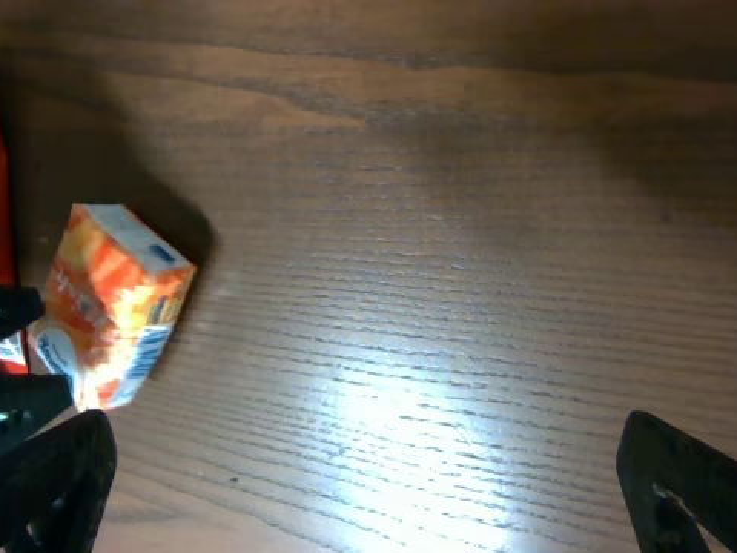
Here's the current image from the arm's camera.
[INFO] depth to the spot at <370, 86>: 7.1 in
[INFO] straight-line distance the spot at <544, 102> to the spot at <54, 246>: 8.8 in
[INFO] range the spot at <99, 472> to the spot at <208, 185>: 5.4 in
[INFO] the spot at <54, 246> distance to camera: 9.3 in
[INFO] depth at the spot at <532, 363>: 7.0 in
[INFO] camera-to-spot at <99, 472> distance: 3.5 in
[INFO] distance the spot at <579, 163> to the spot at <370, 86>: 3.0 in
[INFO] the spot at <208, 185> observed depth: 8.1 in
